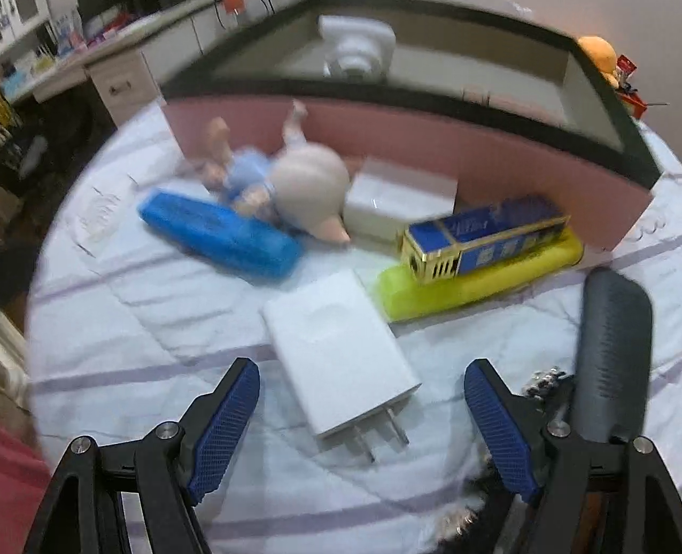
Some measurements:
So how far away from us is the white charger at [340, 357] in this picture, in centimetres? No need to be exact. 10 centimetres.
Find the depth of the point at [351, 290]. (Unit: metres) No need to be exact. 0.12 metres.
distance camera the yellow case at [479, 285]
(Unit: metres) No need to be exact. 0.12 metres.
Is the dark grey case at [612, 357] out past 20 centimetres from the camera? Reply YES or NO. NO.
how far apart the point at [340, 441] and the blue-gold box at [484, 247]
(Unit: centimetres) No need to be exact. 9 centimetres.
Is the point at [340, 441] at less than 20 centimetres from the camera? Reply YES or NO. YES.
